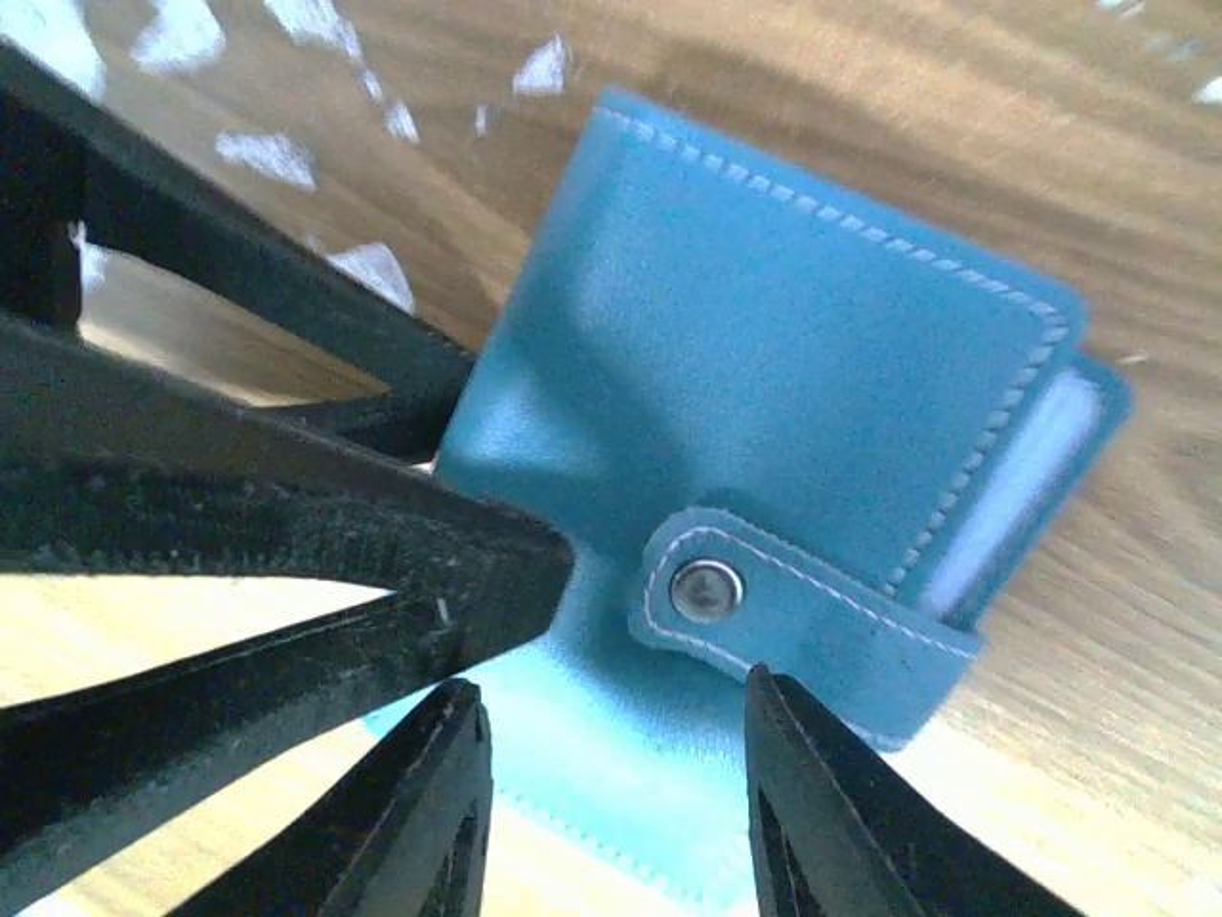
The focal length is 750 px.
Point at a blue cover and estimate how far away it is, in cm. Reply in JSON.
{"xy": [749, 367], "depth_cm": 9.6}
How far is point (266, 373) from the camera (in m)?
0.136
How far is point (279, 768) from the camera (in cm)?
15.8
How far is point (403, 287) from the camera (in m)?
0.126
